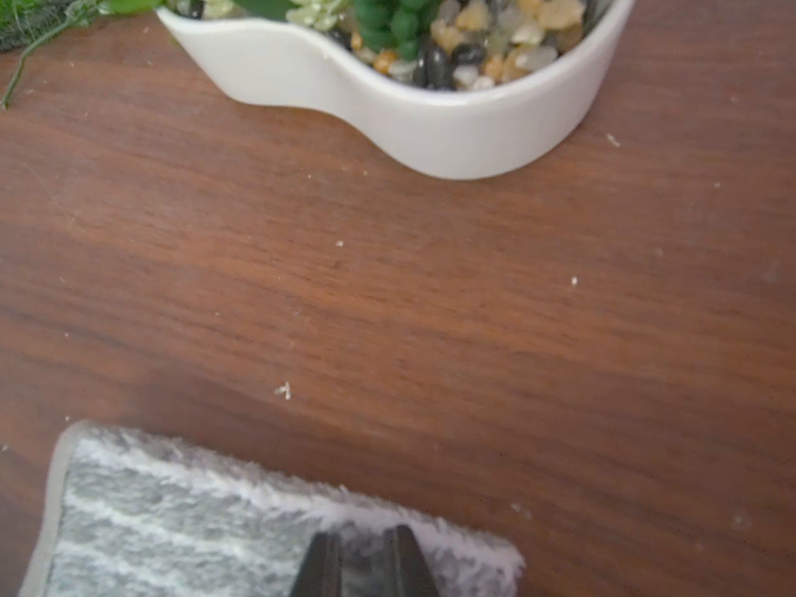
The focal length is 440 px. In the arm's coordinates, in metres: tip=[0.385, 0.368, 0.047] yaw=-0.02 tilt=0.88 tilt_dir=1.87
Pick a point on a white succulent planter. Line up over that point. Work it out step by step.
White succulent planter: at (414, 107)
Spot straight below the gripper: (349, 551)
Offset right in the picture ≈ 0.023 m
Offset up in the picture ≈ 0.095 m
Picture right, in the arm's axes = (cos(yaw), sin(yaw)) = (cos(-0.02), sin(-0.02)) = (1.000, -0.020)
Picture up, in the arm's axes = (-sin(yaw), cos(yaw)) = (0.020, 1.000)
Move = offset right × picture right + offset up × picture up = 0.023 × (1.000, -0.020) + 0.095 × (0.020, 1.000) = (0.025, 0.095) m
Goal = tip + move = (0.385, 0.368) + (0.025, 0.095) = (0.410, 0.463) m
Length of the move = √(0.025² + 0.095²) = 0.098 m
Already lined up (within 0.02 m)? 0.098 ≥ 0.02, so no
